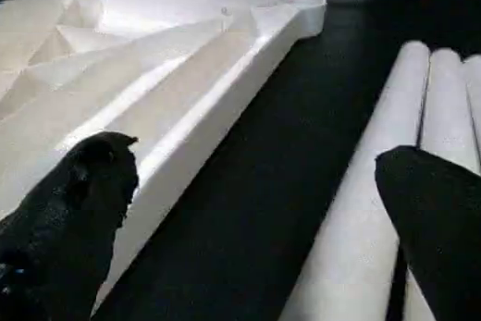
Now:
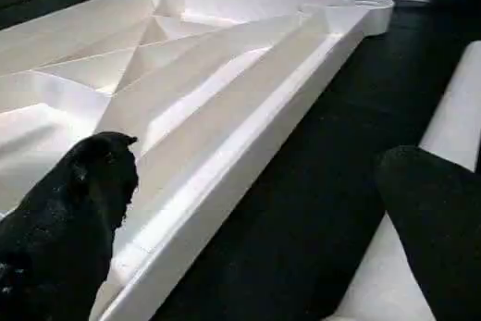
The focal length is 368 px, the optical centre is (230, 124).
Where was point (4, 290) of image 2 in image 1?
on the gripper
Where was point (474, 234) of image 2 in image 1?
on the gripper
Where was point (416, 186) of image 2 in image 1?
on the gripper
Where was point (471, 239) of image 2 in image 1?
on the gripper
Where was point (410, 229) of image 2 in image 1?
on the gripper
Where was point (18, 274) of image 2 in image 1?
on the gripper
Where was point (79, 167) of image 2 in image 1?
on the gripper
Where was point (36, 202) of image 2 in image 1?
on the gripper
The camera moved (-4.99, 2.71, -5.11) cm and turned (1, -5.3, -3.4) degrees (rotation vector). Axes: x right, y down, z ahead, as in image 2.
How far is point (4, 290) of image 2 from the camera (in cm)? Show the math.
Match in image 1: it moves with the camera, so can't triangulate
Depth by eye ≈ 5.3 cm
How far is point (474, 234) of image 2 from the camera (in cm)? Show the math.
Match in image 1: it moves with the camera, so can't triangulate
Depth by eye ≈ 6.5 cm
